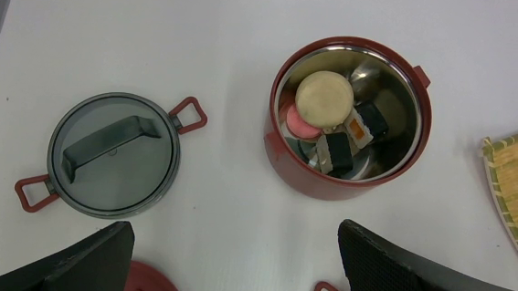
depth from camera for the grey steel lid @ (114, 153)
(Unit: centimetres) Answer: Somewhere near 38.7 cm.
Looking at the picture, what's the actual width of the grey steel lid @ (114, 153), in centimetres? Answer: It's about 14.3 cm across.
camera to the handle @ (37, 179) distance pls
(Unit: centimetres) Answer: Maybe 38.5 cm.
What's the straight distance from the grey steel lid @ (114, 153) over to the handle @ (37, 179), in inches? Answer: About 3.5 in apart.
